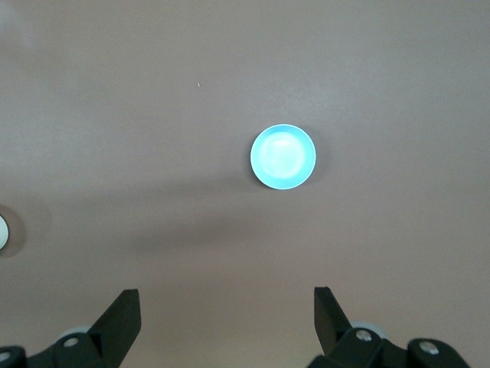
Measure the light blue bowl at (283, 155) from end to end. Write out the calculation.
Real span ≈ 12.2 cm
Endpoints: (250, 156), (315, 156)
Span in the image = 315 - 250 = 65 px
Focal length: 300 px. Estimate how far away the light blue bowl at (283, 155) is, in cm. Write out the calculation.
Depth = focal length * real span / span in the image = 300 * 12.2 / 65 = 56.3 cm
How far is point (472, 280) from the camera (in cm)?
60.7
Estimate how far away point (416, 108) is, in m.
0.56
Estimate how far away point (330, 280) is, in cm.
62.2
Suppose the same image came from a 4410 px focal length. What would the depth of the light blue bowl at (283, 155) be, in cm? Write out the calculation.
Depth = focal length * real span / span in the image = 4410 * 12.2 / 65 = 827.7 cm
